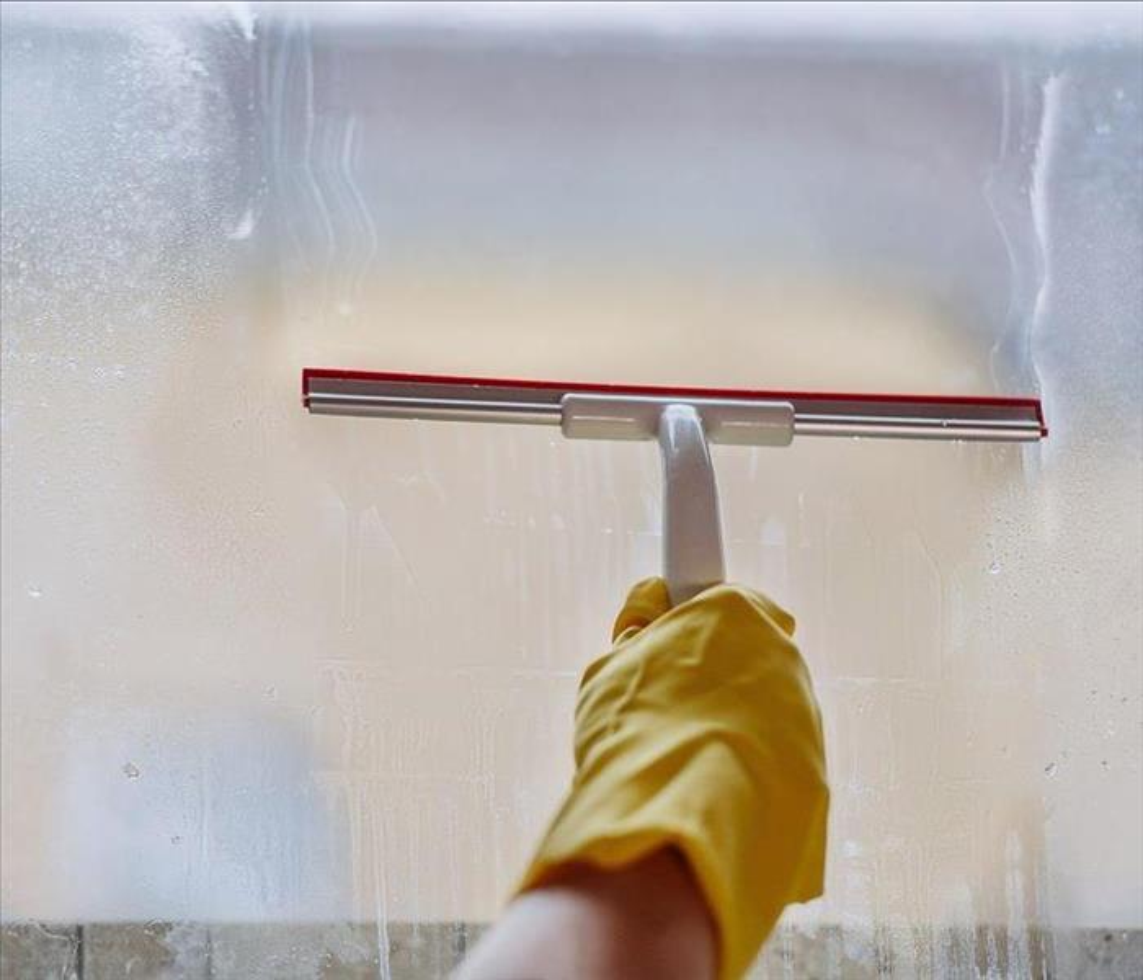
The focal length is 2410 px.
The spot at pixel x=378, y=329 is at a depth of 110 cm.
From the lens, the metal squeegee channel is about 103 cm away.
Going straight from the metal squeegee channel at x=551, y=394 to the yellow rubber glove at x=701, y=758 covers 24 cm.
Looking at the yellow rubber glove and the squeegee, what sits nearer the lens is the yellow rubber glove.
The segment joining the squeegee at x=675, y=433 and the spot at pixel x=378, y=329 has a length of 18 cm.
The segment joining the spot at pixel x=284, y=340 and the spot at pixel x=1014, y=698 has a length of 37 cm.
